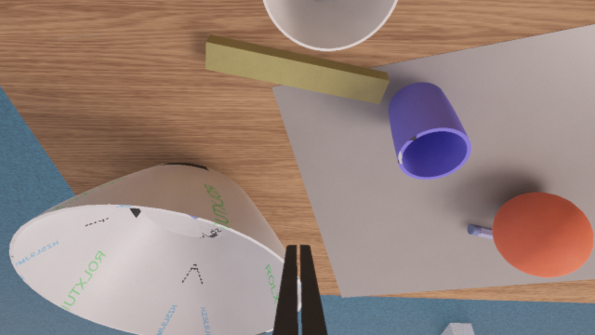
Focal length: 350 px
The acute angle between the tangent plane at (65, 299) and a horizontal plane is 67 deg.
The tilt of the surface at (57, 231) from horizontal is 60 deg.
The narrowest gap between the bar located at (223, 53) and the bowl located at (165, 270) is 8 centimetres.
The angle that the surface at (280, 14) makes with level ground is 88 deg.
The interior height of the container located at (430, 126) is 5 centimetres.
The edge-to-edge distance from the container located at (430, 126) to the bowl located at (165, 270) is 10 centimetres.
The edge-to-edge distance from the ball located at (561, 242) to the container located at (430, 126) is 10 centimetres.
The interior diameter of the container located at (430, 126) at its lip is 4 centimetres.
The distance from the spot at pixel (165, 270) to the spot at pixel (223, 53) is 25 centimetres.
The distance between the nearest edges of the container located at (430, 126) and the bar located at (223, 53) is 1 centimetre.
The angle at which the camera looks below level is 45 deg.
